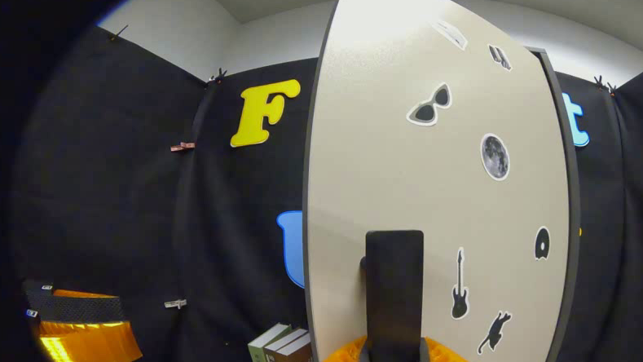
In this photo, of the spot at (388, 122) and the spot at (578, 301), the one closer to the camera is the spot at (388, 122).
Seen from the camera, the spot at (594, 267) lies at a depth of 0.483 meters.
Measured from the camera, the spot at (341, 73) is 0.156 meters away.
